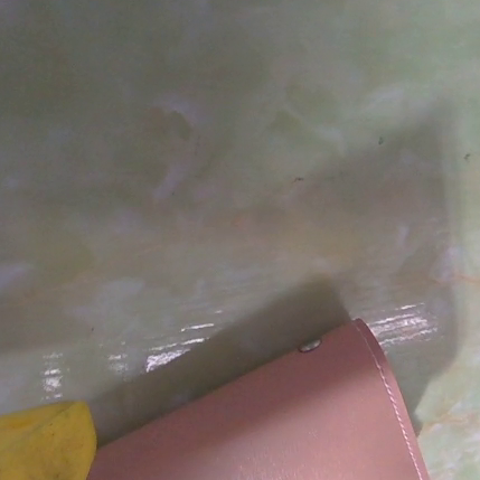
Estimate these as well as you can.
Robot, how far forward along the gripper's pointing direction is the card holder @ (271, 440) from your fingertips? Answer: about 6 millimetres
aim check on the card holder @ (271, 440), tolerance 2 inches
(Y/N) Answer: Y
